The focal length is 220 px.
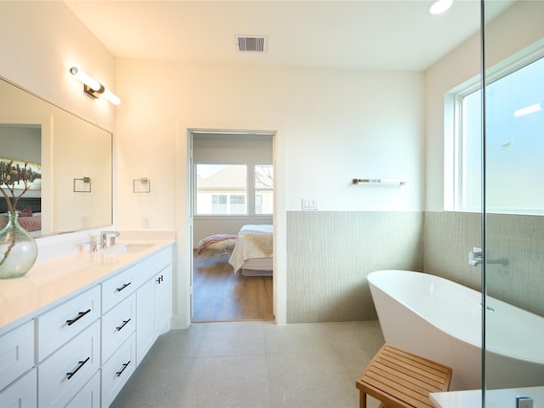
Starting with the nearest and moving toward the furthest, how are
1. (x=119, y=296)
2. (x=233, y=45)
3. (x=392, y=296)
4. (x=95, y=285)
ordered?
(x=95, y=285) → (x=119, y=296) → (x=392, y=296) → (x=233, y=45)

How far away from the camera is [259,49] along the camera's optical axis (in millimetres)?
1985

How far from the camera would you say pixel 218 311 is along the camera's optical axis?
2490 mm

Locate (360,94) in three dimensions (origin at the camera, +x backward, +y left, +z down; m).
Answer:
(-2.31, -0.93, -1.15)

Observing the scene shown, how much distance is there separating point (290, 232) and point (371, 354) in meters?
1.22

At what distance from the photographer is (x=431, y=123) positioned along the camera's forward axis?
90.1 inches

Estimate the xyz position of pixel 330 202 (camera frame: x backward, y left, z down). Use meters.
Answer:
(-2.29, -0.61, -0.02)

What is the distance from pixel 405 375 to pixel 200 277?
309 cm

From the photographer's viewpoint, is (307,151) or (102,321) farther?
(307,151)

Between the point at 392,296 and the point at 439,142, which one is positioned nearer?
the point at 392,296

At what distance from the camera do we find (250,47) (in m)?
1.96

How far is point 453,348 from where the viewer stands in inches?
47.8

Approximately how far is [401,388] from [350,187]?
5.37ft

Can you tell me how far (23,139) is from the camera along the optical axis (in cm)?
127

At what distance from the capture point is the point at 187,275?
2.19 meters

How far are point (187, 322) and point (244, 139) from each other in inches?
174

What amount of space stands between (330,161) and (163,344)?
231 centimetres

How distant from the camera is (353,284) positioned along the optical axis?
2.29m

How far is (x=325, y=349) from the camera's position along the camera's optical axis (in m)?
1.88

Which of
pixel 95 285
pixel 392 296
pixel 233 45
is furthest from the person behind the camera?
pixel 233 45

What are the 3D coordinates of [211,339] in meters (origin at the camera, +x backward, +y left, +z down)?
(-1.98, 0.54, 1.22)

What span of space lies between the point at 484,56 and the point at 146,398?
266 centimetres
